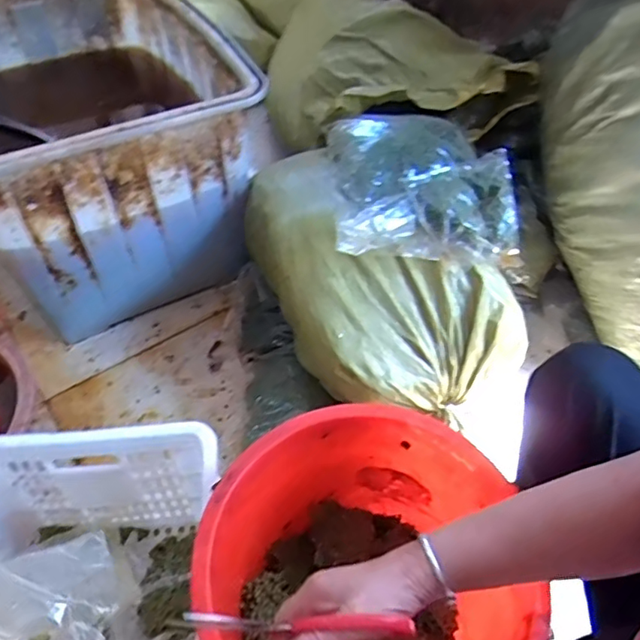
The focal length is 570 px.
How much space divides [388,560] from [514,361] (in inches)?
27.06

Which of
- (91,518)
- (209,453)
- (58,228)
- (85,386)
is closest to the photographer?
(209,453)

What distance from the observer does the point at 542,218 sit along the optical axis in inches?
46.11

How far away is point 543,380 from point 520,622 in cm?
24.8

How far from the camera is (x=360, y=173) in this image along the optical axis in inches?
37.81

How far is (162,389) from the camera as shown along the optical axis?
1.092 metres

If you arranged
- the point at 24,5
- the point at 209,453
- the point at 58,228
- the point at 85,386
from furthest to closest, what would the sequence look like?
the point at 24,5, the point at 85,386, the point at 58,228, the point at 209,453

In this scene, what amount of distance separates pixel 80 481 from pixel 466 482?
0.519 m

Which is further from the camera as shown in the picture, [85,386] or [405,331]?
[85,386]

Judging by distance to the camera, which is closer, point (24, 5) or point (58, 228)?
point (58, 228)

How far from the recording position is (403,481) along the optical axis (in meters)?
0.769

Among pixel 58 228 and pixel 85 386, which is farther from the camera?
pixel 85 386

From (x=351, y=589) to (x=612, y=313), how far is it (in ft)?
2.898

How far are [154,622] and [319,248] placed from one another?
59.0 centimetres

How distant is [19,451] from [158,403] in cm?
37.0

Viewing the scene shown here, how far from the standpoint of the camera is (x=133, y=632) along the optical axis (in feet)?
2.441

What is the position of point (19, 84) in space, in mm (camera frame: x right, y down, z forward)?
(-712, -559, 1345)

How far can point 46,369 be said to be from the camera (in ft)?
3.775

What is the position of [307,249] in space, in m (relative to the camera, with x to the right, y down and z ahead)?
(-0.020, -0.114, 0.920)

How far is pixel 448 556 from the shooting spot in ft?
1.337

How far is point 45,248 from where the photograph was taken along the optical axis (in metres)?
0.951

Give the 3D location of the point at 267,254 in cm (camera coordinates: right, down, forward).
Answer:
(-9.4, -11.8, 102.1)

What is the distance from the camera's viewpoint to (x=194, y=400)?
1.079m
